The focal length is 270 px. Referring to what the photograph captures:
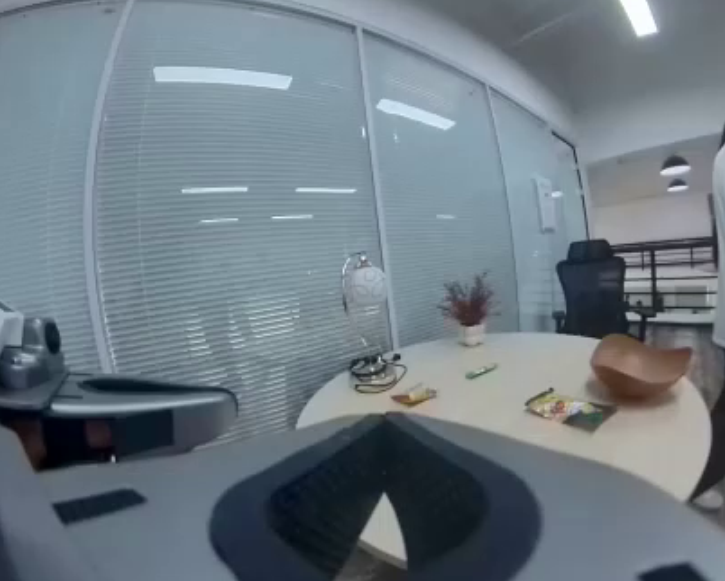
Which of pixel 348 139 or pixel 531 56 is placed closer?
pixel 348 139

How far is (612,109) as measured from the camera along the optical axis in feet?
6.596

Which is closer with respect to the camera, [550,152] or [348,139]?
[348,139]

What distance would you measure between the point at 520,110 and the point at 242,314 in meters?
2.564

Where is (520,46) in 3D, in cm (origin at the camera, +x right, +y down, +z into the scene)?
(160.0, -255.3, 193.5)

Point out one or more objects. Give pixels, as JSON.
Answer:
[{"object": "bowl", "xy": [637, 365]}]

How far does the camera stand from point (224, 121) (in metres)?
0.833

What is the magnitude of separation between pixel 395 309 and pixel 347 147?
0.741 m

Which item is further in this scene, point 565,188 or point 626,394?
point 565,188

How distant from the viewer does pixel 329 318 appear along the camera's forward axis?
3.488 feet

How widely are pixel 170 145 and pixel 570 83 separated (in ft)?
13.560

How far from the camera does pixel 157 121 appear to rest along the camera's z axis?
2.371ft

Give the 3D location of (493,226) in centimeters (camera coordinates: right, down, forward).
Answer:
(82.3, -40.2, 156.9)

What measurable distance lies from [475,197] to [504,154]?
0.575m

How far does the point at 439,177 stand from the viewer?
1.331 meters

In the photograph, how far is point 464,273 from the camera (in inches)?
56.26

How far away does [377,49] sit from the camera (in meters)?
1.128

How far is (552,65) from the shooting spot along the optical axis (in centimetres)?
221.4
